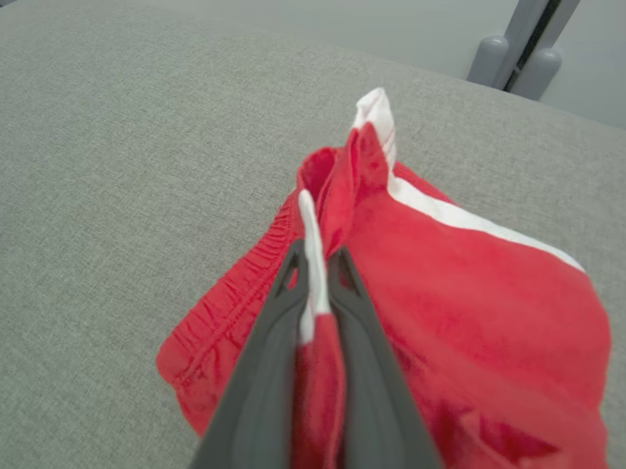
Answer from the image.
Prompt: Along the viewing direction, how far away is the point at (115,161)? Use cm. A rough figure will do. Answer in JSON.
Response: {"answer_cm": 21}

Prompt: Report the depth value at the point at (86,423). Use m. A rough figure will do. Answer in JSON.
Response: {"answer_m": 0.15}

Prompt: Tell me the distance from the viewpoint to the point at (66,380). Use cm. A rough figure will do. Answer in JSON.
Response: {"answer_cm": 16}

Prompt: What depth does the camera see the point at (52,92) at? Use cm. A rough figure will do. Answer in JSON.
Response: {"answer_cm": 26}

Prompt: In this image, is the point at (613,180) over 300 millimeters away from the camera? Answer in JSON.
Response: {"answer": false}

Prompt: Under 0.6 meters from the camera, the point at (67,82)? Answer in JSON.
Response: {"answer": true}

